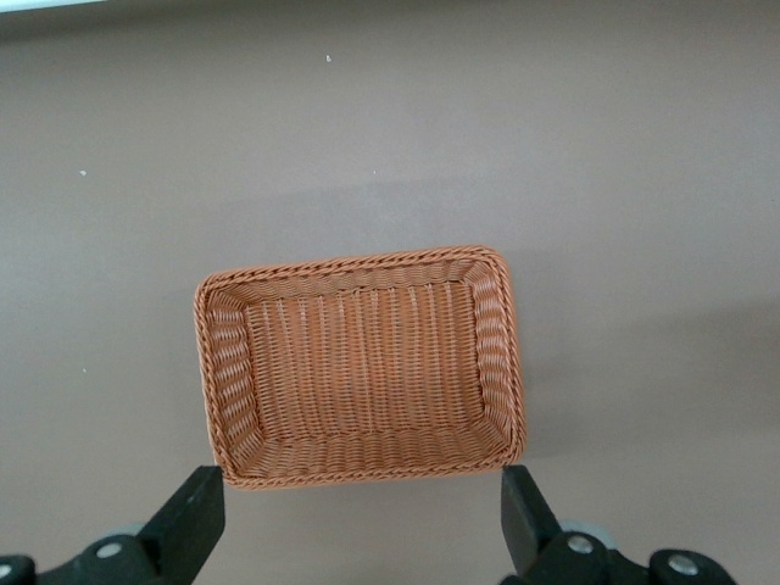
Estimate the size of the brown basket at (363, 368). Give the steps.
True size ≈ 33.1 cm
Opposite edges: (204, 386), (517, 354)
Apparent size = sqrt((517 - 204)^2 + (386 - 354)^2) = 315 px
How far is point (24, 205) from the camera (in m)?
0.563
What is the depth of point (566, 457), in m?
0.557
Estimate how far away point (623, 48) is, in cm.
53.0
